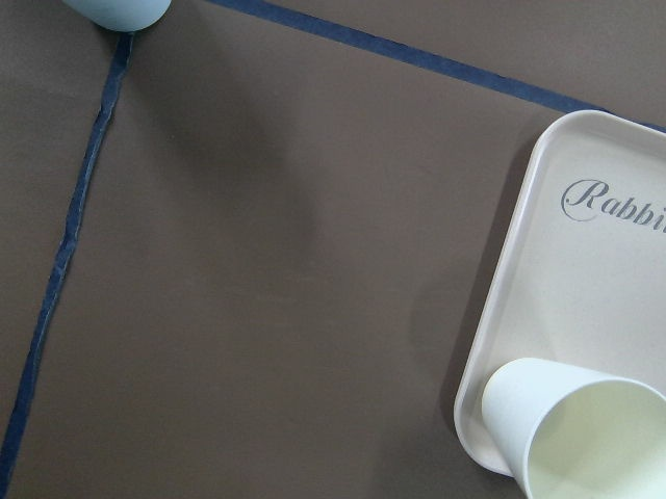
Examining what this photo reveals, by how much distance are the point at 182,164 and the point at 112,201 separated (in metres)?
0.046

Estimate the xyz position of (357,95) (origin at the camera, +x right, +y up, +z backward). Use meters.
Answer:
(0.014, 0.094, -0.289)

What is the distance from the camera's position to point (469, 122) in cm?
29.3

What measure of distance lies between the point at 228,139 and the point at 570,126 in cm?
20.4

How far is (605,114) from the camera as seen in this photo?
0.284m

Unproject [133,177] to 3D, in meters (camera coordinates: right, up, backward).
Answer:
(-0.117, 0.044, -0.282)

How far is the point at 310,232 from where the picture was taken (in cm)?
28.9

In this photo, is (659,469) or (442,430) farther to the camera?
(442,430)

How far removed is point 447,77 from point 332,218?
0.362 feet

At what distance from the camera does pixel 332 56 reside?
0.944 feet

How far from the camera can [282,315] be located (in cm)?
28.9

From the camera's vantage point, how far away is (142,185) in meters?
0.283

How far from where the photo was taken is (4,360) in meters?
0.280

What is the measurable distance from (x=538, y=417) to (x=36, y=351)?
27.4 cm

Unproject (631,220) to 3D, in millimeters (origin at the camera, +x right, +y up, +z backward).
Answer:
(184, 19, -298)

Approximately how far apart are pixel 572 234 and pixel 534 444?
5.15 inches

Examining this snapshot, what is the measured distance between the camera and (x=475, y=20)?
11.49 inches

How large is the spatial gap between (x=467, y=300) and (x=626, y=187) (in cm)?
12.1

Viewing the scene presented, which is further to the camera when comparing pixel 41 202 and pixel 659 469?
pixel 41 202

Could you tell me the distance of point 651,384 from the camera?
0.992ft
